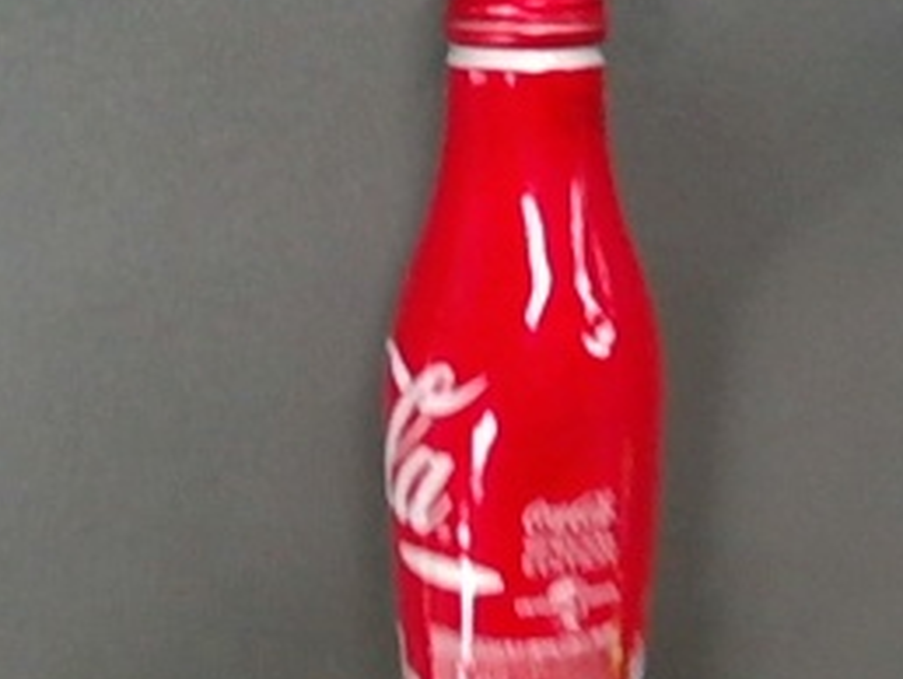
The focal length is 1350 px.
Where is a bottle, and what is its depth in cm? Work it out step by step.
Position in the image: (523, 502)
Opposite edges: (386, 432), (663, 432)
Apparent size = 663 - 386 = 277 px
True size: about 5.1 cm
Depth = focal length * true size / apparent size = 1350 * 5.1 / 277 = 24.9 cm
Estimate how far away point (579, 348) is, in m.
0.235
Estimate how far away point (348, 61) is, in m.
0.255
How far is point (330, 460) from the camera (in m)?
0.278
